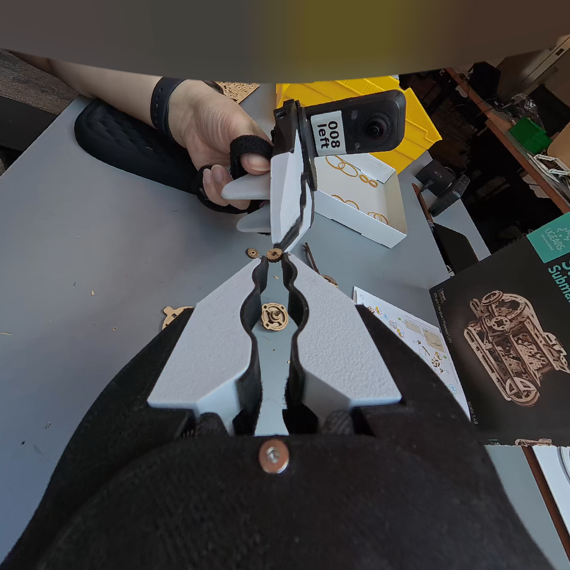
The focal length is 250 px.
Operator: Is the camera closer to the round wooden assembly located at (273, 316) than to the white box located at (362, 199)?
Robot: yep
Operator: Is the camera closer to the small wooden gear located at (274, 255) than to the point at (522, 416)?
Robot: yep
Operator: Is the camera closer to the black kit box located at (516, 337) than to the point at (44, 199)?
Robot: nope
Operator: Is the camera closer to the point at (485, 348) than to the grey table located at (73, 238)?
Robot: nope
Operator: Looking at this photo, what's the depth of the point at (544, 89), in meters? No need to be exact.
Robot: 2.38 meters.
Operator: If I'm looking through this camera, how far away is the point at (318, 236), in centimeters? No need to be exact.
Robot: I'd estimate 35 centimeters.
